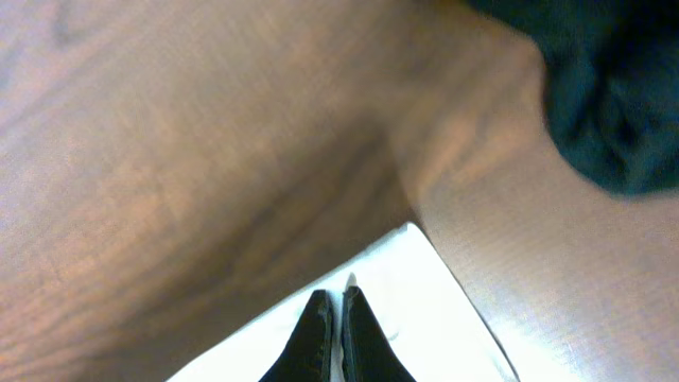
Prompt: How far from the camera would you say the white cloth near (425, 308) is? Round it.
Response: about 20 cm

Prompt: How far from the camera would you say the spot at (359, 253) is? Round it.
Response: about 21 cm

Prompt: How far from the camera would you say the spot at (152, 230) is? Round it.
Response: about 26 cm

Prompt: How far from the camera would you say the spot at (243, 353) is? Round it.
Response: about 24 cm

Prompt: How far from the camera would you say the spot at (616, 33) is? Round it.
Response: about 16 cm

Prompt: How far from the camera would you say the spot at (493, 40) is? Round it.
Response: about 18 cm

